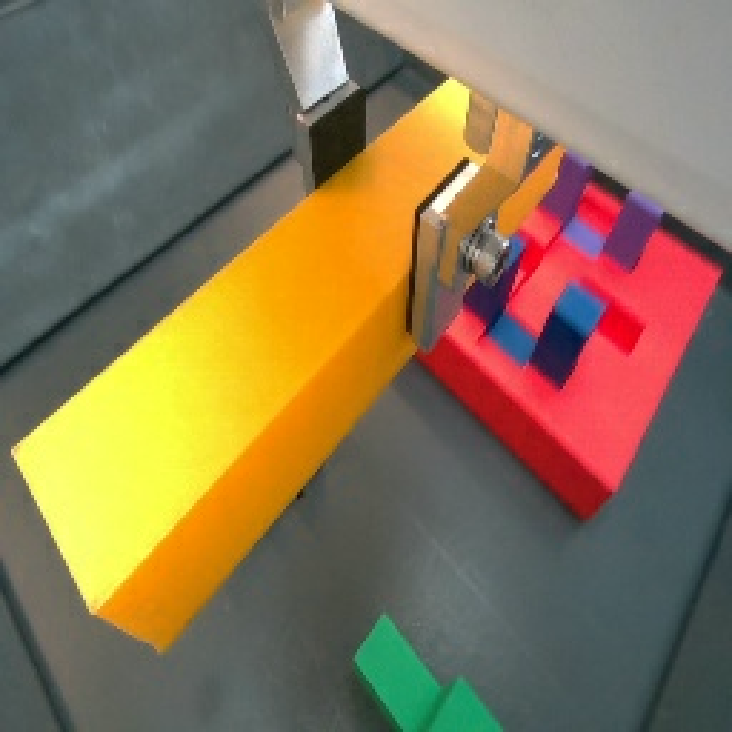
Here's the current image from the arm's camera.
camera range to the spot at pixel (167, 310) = 18.1 inches
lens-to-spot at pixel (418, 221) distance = 5.0 inches
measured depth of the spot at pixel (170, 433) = 4.4 inches
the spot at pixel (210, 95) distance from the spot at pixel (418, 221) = 18.7 inches
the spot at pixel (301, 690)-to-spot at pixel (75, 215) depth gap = 5.1 inches
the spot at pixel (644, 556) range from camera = 14.2 inches
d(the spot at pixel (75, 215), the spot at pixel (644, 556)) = 22.7 inches
